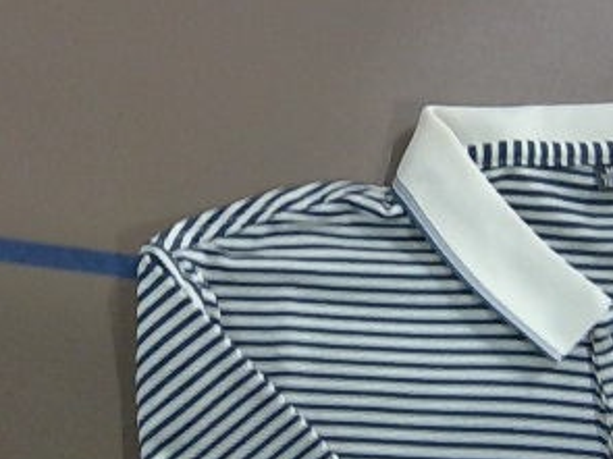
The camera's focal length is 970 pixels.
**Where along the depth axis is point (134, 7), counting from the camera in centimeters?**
43.2

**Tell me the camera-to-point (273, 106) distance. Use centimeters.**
43.1

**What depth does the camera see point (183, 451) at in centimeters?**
37.6

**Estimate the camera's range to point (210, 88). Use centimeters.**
42.8

